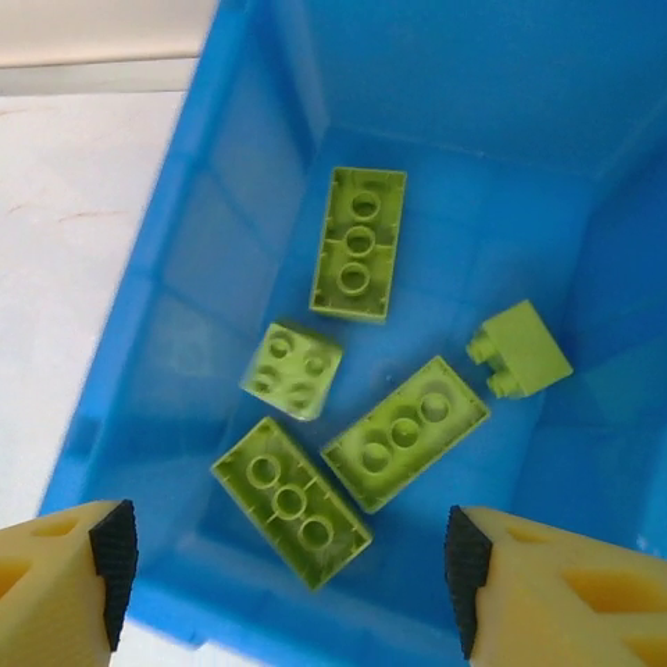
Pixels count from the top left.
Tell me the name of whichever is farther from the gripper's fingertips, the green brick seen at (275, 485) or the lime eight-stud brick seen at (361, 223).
the lime eight-stud brick
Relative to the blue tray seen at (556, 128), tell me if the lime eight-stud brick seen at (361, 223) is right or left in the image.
left
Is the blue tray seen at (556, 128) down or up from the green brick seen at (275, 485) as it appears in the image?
up
